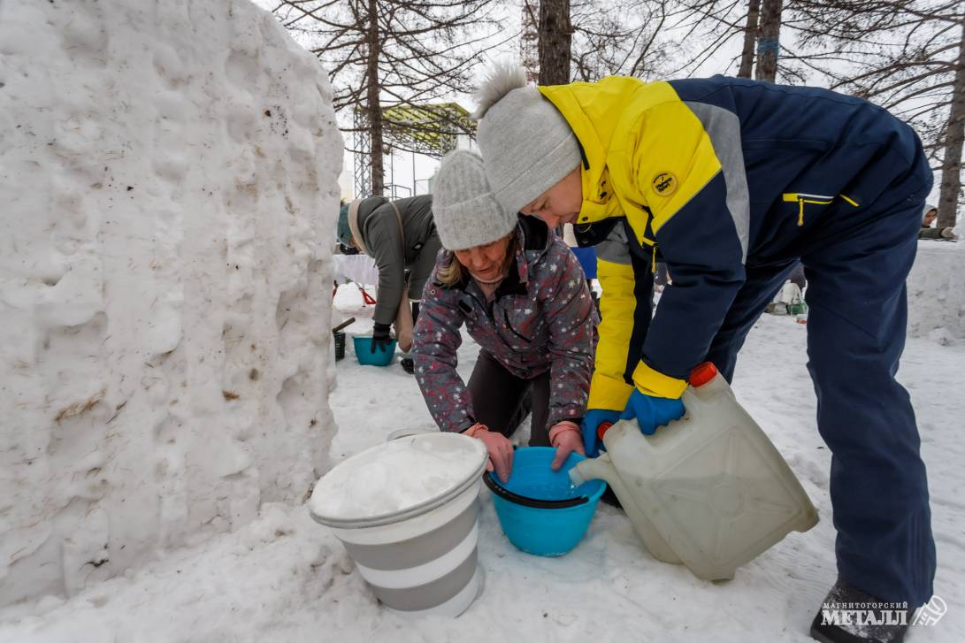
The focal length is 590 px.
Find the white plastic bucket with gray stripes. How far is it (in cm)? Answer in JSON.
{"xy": [421, 539], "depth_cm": 100.8}
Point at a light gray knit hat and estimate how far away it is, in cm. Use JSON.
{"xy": [521, 137], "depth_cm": 107.3}
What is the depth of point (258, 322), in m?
1.282
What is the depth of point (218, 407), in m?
1.209
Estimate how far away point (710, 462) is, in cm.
108.9
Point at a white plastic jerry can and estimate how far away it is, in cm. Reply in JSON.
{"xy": [702, 482], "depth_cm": 109.2}
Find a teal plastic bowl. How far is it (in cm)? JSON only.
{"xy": [543, 502], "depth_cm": 120.5}
